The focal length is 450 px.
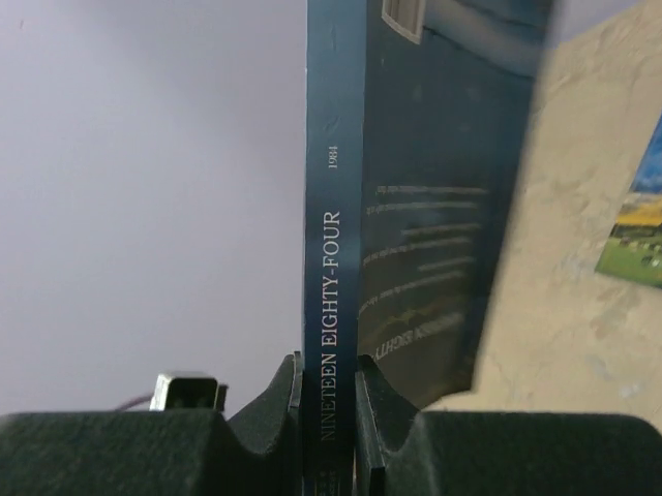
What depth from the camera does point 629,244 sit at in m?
0.428

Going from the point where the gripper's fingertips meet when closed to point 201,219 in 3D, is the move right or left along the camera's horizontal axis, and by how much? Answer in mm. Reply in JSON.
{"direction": "left", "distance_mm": 181}

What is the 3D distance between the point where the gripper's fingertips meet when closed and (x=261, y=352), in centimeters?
52.9

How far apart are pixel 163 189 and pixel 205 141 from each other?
0.088 m

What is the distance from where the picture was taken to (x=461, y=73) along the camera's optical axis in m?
0.136

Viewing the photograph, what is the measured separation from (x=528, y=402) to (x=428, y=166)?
44.6 centimetres

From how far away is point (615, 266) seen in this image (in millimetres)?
435

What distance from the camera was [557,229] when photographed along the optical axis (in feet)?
1.774

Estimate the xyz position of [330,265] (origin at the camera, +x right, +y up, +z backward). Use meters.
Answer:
(0.000, -0.004, -0.105)

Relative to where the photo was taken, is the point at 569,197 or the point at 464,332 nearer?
the point at 464,332

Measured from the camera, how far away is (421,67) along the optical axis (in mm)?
124

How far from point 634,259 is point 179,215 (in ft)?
1.774

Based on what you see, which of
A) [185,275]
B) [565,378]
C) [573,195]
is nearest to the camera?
[565,378]

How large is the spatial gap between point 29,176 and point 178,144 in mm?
190

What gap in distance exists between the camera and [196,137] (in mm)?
626

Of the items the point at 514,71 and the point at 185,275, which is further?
the point at 185,275

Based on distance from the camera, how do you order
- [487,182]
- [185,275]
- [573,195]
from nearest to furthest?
1. [487,182]
2. [573,195]
3. [185,275]

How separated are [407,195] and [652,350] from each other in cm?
37.0

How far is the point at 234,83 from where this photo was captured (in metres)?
0.638

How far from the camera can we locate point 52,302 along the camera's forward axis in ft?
1.930

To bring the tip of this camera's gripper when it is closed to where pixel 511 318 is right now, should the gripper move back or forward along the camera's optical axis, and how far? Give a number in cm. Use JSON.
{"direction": "forward", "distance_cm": 41.6}

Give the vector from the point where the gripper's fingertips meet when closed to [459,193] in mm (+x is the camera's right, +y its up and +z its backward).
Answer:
(43, 56, -5)

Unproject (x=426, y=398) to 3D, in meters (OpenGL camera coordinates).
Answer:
(0.037, -0.059, -0.173)

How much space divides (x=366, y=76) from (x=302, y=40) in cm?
62.7

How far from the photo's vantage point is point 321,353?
4.27 inches

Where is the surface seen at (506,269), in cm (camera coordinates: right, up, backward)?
(23.9, -2.9, -60.7)

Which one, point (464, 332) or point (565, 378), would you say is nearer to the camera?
point (464, 332)
